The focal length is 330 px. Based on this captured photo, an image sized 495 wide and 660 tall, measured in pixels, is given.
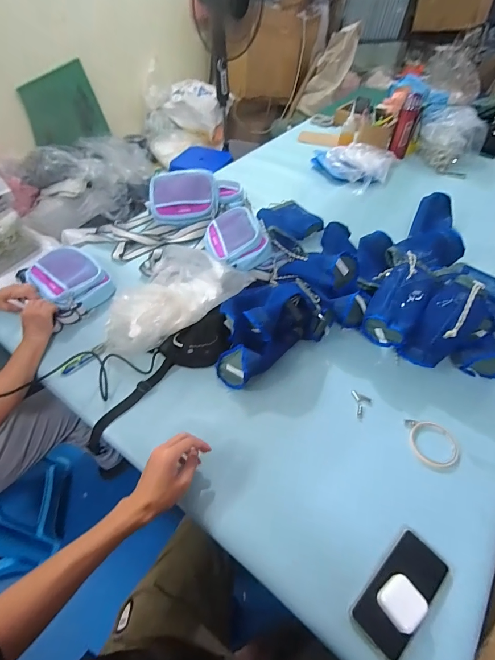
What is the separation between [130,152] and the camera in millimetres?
2212

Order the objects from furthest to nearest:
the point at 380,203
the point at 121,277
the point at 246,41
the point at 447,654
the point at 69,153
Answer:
the point at 246,41
the point at 69,153
the point at 380,203
the point at 121,277
the point at 447,654

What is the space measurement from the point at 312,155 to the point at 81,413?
4.454ft

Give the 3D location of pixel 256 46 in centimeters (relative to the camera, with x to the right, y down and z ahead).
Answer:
(6.3, -189.4, 220.5)

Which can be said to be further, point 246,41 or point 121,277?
point 246,41

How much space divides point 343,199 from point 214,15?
1470 mm

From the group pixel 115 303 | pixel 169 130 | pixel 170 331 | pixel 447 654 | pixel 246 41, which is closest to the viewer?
pixel 447 654

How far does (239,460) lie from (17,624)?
36.6 cm

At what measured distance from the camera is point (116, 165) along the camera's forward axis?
2.009m

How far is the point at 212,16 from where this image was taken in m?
1.825

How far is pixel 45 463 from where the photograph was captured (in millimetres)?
1209

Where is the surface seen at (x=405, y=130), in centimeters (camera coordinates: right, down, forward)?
(67.3, -85.1, 140.5)

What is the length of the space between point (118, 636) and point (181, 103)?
271.1 centimetres

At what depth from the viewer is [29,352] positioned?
2.416 ft

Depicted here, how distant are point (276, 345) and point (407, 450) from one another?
33.7 cm

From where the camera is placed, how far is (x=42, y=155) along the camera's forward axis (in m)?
1.705

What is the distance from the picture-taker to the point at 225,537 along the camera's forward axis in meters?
0.551

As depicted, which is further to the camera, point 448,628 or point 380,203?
point 380,203

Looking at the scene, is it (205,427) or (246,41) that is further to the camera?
(246,41)

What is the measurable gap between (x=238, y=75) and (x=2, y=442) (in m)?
2.566

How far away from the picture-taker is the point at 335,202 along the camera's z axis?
1245 millimetres

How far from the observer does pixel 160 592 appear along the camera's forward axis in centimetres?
55.5

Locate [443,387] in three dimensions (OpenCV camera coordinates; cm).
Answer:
(43.8, 12.9, 73.6)
